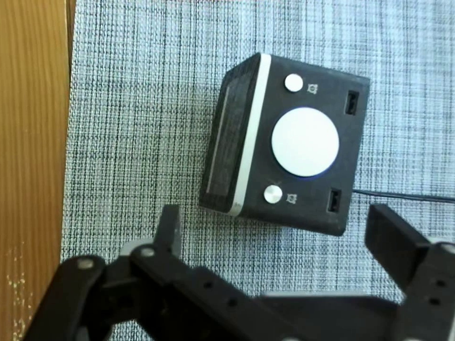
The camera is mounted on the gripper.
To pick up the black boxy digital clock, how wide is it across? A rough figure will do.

About 0.10 metres

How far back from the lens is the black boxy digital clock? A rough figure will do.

About 0.20 metres

